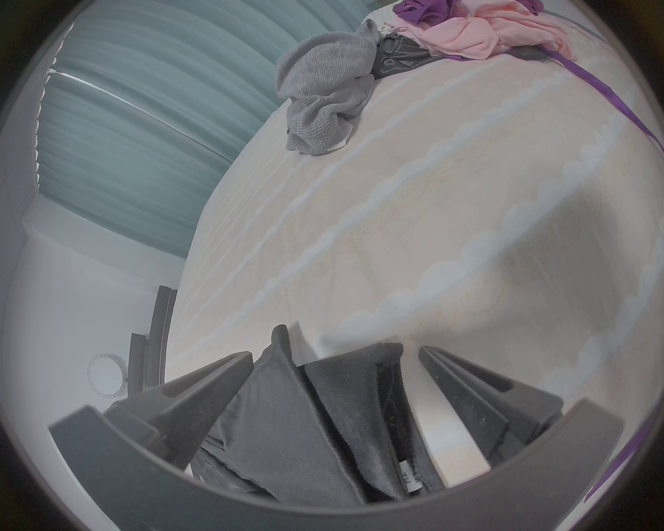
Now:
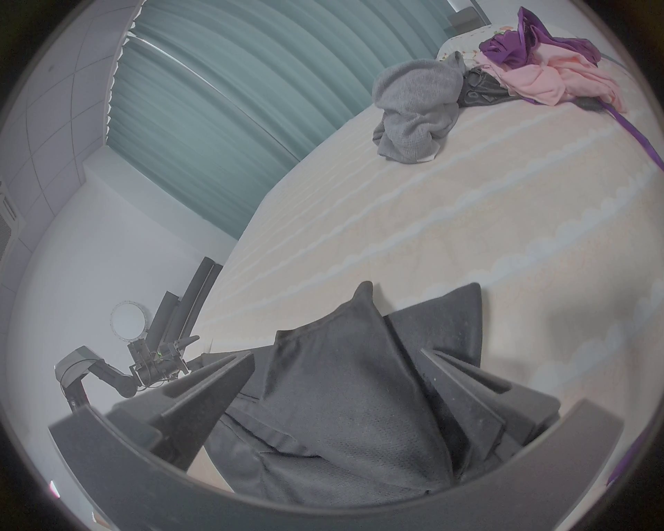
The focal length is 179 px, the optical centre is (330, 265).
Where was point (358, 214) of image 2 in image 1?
[274, 225]
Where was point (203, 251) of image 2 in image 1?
[156, 281]
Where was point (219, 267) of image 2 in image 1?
[175, 294]
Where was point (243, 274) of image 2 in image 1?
[192, 304]
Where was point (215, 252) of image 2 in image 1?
[168, 279]
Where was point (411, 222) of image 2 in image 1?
[322, 231]
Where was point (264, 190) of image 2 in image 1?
[202, 201]
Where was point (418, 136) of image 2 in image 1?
[320, 122]
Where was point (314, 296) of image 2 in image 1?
[246, 330]
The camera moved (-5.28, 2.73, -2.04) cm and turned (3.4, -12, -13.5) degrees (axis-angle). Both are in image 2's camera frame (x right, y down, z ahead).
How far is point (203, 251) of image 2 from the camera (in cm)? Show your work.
In image 1: (156, 281)
Lens distortion: too large to triangulate
Depth ≈ 210.8 cm
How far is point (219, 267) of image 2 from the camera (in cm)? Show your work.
In image 1: (175, 294)
Lens distortion: too large to triangulate
Depth ≈ 220.3 cm
